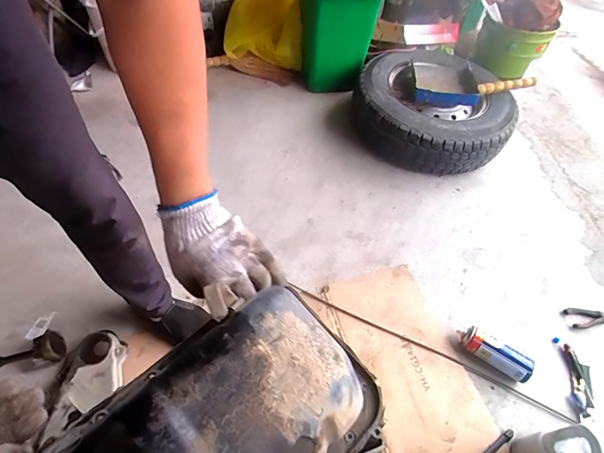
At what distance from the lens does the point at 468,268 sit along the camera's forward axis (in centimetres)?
111.1

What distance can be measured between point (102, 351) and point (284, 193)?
0.710 meters

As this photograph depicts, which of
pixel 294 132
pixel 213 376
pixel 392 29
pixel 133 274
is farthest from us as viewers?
pixel 392 29

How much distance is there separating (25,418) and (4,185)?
1.051 meters

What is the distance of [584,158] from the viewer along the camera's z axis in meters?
1.487

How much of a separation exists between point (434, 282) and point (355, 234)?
280 millimetres

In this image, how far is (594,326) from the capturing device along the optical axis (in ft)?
3.358

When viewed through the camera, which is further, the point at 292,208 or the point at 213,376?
the point at 292,208

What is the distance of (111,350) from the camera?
82.6 cm

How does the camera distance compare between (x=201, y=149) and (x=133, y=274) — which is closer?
(x=201, y=149)

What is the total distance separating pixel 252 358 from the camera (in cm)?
32.0

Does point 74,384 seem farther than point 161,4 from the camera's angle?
Yes

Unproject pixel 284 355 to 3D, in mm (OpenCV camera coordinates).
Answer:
(-16, 118, 327)

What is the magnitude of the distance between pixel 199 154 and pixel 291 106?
4.013ft

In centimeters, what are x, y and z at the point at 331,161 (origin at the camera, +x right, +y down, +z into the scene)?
(11.1, -24.9, 136.8)

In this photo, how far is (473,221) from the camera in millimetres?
1219

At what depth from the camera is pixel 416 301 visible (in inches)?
40.10

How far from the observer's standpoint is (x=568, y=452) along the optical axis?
2.296ft

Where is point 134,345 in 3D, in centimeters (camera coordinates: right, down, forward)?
(-40.7, 29.0, 87.1)

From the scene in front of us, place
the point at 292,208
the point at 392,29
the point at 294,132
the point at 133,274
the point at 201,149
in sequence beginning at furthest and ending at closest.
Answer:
the point at 392,29
the point at 294,132
the point at 292,208
the point at 133,274
the point at 201,149

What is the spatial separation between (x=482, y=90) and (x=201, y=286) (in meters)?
1.362

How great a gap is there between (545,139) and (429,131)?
0.751 m

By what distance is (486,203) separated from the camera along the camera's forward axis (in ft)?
4.174
